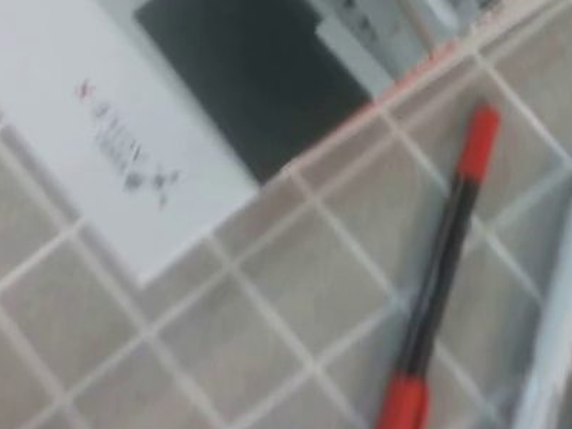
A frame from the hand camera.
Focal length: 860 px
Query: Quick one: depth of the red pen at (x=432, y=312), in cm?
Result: around 29.5 centimeters
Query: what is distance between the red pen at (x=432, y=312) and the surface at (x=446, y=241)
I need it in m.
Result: around 0.025 meters
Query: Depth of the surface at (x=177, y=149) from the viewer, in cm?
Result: around 29.3 centimeters
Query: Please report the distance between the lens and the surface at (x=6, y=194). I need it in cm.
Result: around 32.4 centimeters
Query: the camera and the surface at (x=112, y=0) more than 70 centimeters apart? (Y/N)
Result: N
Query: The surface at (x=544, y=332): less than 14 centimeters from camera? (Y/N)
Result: N
